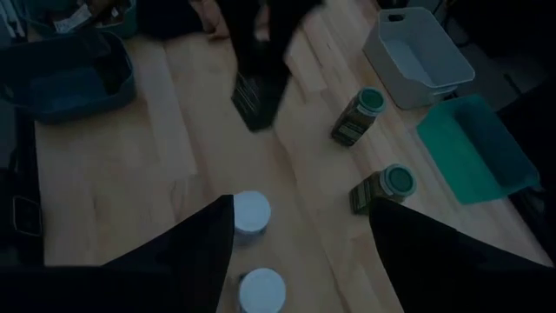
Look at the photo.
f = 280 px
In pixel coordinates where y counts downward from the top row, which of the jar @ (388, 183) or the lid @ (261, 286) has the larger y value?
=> the lid
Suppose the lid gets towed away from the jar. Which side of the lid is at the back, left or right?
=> right
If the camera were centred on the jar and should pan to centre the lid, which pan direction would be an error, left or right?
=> right
